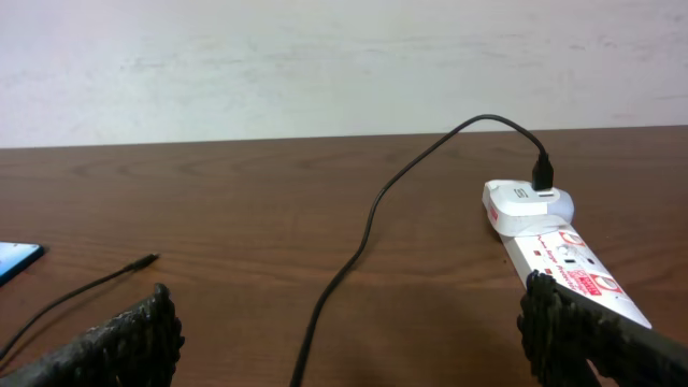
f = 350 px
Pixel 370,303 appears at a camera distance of 30 cm.
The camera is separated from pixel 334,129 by 62 cm.
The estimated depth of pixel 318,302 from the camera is 31 cm.
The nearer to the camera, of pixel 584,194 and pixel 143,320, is pixel 143,320.
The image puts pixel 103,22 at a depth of 56 cm.
